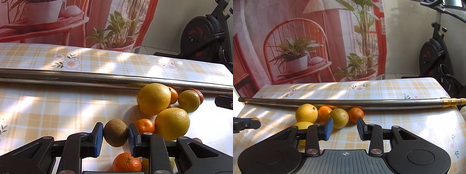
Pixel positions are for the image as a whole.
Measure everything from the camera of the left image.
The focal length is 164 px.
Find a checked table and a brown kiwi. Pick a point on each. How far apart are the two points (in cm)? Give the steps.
Checked table: pixel (30, 110), depth ≈ 23.8 cm
Brown kiwi: pixel (115, 136), depth ≈ 13.4 cm
Offset across the image ≈ 13.7 cm
Depth offset = 23.8 - 13.4 = 10.4 cm
Distance = √(offset across the image² + depth offset²) = √(13.7² + 10.4²) = 17.2 cm
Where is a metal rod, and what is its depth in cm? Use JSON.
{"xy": [74, 78], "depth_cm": 28.2}
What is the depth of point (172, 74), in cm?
40.6
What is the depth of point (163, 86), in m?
0.273
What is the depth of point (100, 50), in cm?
42.6
